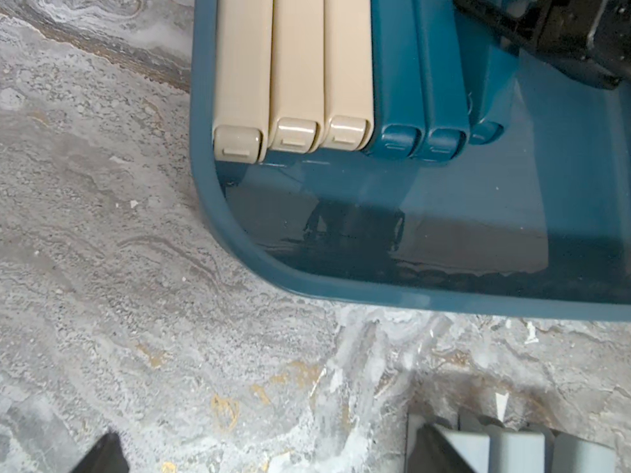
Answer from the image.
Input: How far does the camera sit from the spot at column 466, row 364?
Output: 0.265 meters or so.
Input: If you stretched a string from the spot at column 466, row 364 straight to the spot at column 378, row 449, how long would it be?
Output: approx 0.070 meters
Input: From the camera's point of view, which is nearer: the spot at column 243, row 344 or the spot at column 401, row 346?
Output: The spot at column 243, row 344 sits closer.
